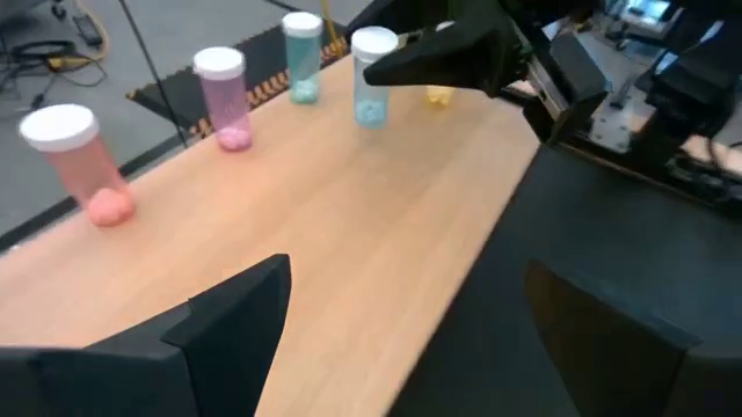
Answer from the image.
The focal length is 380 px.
1. need to line the fingers up with the pink bottle at (60, 126), which way, left or right?
left
2. Along the approach vector, what's the offset from the TCP to the pink bottle at (60, 126) (inches)? Number only.
3
